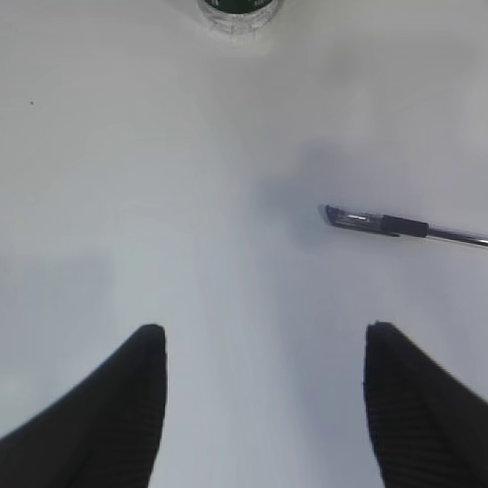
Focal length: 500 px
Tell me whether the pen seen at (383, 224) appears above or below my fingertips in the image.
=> above
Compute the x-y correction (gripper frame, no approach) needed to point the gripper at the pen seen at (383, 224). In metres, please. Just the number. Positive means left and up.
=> (-0.080, -0.043)
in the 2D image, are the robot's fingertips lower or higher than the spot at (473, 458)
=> higher
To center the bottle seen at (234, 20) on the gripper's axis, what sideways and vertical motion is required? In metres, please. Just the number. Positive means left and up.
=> (0.019, 0.081)
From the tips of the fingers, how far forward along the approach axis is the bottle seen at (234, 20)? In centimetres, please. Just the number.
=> 27.4
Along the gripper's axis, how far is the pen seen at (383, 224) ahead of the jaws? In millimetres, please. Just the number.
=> 208
